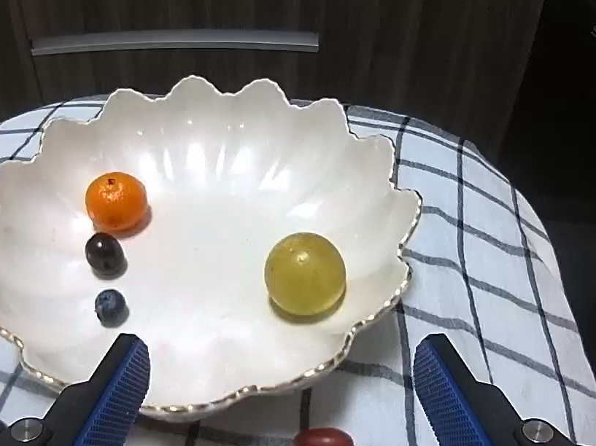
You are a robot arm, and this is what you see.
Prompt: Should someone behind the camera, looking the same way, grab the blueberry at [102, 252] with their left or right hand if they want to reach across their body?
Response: right

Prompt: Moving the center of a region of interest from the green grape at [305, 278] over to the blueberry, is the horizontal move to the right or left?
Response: left

